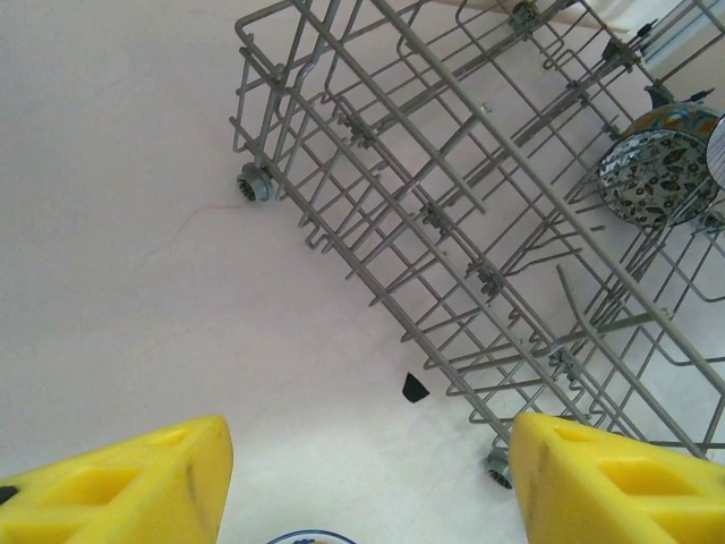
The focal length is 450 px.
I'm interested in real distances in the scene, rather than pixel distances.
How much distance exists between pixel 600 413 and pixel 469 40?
1.465 feet

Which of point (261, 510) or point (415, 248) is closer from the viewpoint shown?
point (261, 510)

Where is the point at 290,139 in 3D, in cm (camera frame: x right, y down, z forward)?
(-6.9, -12.4, 42.1)

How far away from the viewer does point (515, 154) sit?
0.190 m

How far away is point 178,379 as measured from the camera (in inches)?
13.20

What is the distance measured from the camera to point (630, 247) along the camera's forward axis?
0.506m

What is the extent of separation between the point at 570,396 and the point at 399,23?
38.3cm

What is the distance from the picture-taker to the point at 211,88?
427mm

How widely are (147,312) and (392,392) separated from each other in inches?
8.29

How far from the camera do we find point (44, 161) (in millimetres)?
355

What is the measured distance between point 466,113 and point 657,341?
32.6 cm

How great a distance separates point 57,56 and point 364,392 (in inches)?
15.65

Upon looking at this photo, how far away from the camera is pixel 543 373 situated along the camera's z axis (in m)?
0.258

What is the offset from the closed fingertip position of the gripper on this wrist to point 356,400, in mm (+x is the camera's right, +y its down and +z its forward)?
(-7, 74, 281)

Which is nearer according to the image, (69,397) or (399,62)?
(69,397)

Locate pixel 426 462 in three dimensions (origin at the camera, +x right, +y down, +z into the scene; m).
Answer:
(0.054, 0.163, 0.377)

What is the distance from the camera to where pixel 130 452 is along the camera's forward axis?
7.4 centimetres

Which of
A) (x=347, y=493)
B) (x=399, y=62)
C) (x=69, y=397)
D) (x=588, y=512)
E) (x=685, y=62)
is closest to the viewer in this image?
(x=588, y=512)

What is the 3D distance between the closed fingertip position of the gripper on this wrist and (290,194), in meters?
0.269

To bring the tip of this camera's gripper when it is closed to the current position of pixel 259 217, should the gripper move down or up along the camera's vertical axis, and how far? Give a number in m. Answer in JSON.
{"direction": "up", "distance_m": 0.084}

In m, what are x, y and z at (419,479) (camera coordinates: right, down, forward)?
(0.047, 0.174, 0.370)

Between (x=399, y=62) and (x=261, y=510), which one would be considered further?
(x=399, y=62)

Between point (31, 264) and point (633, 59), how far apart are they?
0.671m

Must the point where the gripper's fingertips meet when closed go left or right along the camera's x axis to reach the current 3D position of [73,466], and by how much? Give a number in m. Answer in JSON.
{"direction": "left", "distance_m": 0.048}

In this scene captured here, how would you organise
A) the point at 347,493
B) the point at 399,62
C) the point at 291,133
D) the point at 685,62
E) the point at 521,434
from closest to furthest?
the point at 521,434 < the point at 347,493 < the point at 291,133 < the point at 399,62 < the point at 685,62

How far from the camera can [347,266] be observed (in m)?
0.413

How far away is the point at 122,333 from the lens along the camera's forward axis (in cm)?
33.3
